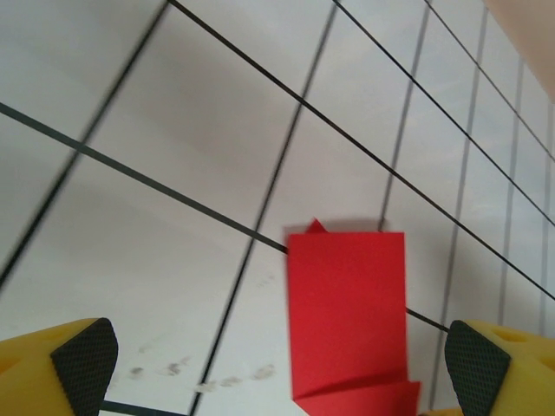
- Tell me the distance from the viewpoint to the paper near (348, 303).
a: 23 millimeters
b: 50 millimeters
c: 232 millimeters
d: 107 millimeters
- c
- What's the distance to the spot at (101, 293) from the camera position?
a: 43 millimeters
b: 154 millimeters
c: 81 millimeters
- b
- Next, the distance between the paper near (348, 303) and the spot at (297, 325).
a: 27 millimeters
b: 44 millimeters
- b
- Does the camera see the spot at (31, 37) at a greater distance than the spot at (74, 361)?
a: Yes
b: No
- a
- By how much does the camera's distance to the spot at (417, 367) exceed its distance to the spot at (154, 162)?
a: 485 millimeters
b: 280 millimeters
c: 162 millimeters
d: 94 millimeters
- d
